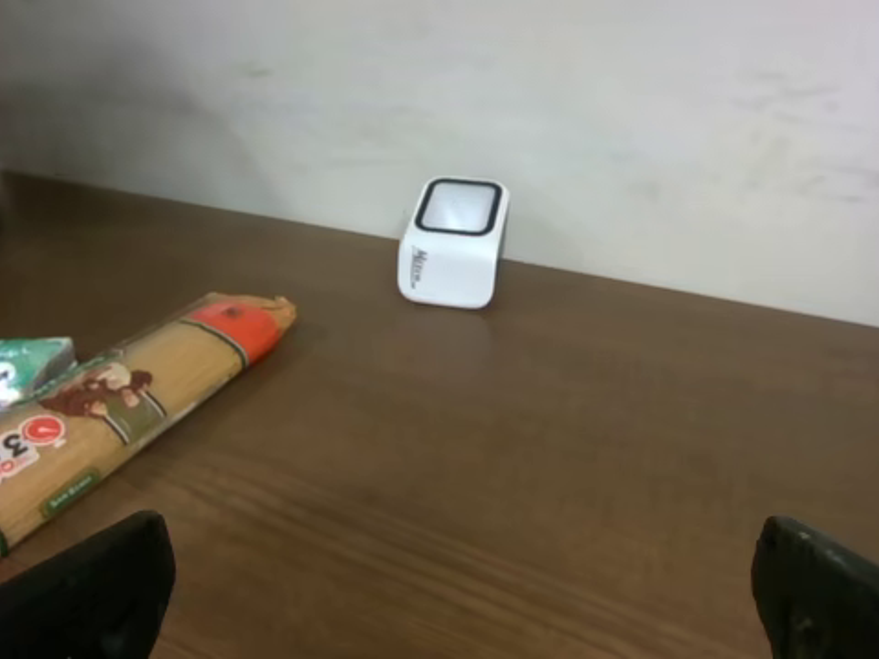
If the gripper moves 5 inches in the direction it points, is it still short of the pasta pack, or not? Return a boolean.
True

After going 7.8 inches forward, am I still short of the green box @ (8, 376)? Return a boolean.
True

How far is the pasta pack displaced sideways from the gripper fingers, in inches?
Left: 8.4 inches

Left/right offset of the green box with respect to the end effector, in inches?
Left: 11.3 inches

